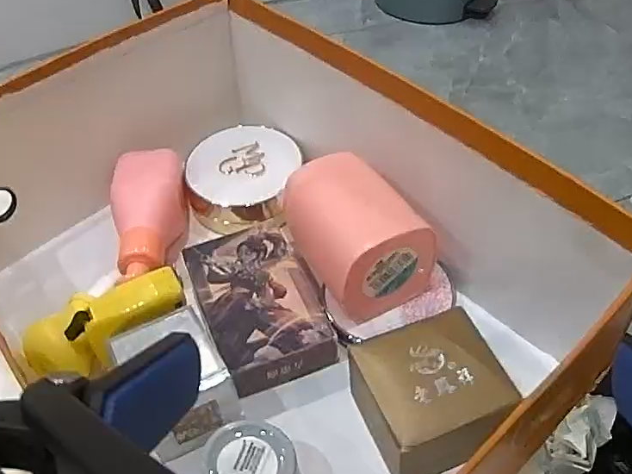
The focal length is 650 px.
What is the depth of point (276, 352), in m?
0.29
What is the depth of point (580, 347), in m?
0.20
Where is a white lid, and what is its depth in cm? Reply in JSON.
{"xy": [252, 469], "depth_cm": 23.7}
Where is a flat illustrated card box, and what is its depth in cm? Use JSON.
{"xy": [261, 307], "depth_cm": 30.9}
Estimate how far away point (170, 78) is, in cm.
37.1
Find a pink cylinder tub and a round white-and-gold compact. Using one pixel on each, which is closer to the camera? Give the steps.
Pink cylinder tub: at (358, 238), depth: about 29.0 cm
Round white-and-gold compact: at (244, 173), depth: about 37.0 cm
Comparison: 29.0 < 37.0
Closer to the camera: pink cylinder tub
